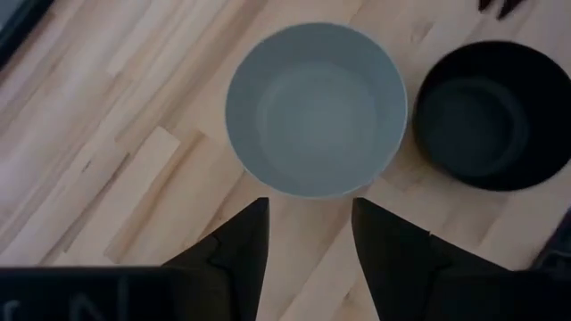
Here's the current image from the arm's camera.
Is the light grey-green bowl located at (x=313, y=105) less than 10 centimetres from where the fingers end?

No.

